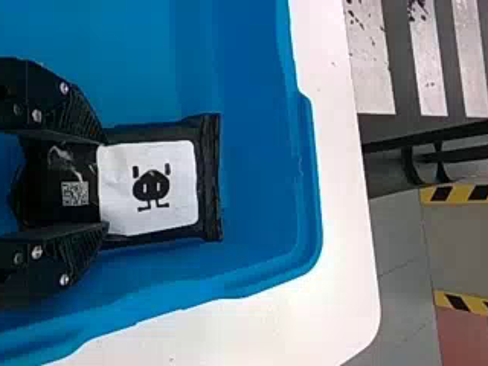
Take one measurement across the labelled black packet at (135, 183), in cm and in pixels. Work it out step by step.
Physical size ≈ 12.7 cm
Endpoints: (10, 193), (217, 177)
Size in pixels = sqrt((217 - 10)^2 + (193 - 177)^2) = 208 px
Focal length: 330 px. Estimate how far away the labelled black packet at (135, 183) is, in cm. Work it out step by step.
Depth = focal length * physical size / size in pixels = 330 * 12.7 / 208 = 20.1 cm
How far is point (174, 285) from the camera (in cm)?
16.0
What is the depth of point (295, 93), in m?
0.232
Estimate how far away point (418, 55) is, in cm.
217.0
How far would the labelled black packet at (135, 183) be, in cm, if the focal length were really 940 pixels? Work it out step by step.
Depth = focal length * physical size / size in pixels = 940 * 12.7 / 208 = 57.4 cm
